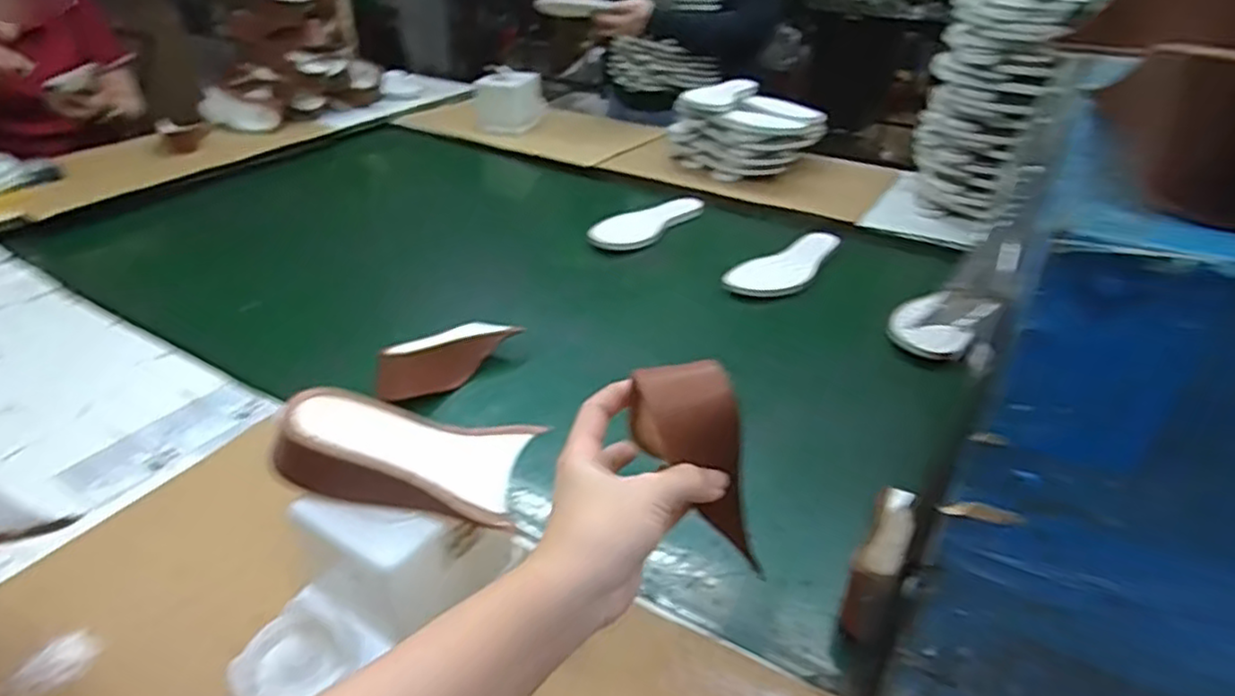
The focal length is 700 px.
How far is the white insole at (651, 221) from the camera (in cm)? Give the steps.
Edge pixels: (587, 240), (703, 209)
Actual span ≈ 19.3 cm
Span in pixels = √((703 − 587)² + (240 − 209)²) = 120 px
Depth = focal length × actual span ÷ span in pixels = 700 × 19.3 ÷ 120 = 112.6 cm
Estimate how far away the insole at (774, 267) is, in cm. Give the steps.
Edge pixels: (728, 290), (841, 240)
Actual span ≈ 17.7 cm
Span in pixels = √((841 − 728)² + (290 − 240)²) = 124 px
Depth = focal length × actual span ÷ span in pixels = 700 × 17.7 ÷ 124 = 99.9 cm
